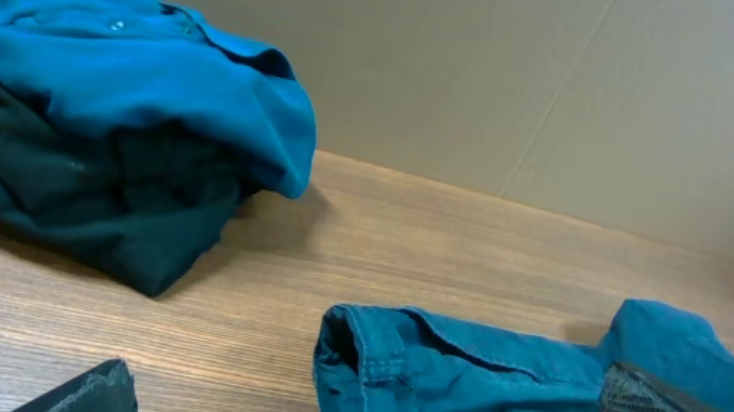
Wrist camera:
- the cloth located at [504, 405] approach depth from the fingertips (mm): 146
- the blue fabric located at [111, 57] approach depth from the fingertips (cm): 26.3
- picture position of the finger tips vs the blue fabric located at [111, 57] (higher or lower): lower
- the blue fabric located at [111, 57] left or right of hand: left
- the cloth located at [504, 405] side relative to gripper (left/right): right
